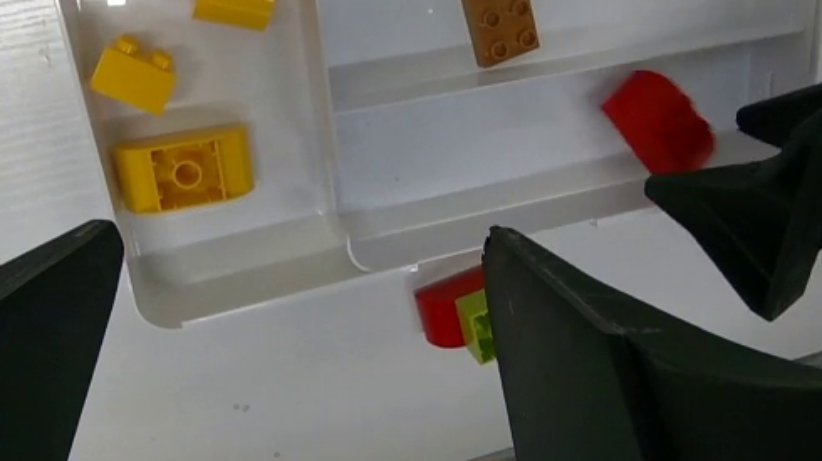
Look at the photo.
**Question:** 0.011 meters of clearance, enough for the yellow brick @ (136, 77)? Return a boolean.
**Answer:** false

**Question:** Let me know the length of the yellow brick @ (136, 77). A rough figure will do.
**Answer:** 0.03 meters

**Question:** Which one is less deep in the scene, the yellow brick @ (136, 77) or the small red plastic brick @ (658, 119)?
**Answer:** the yellow brick

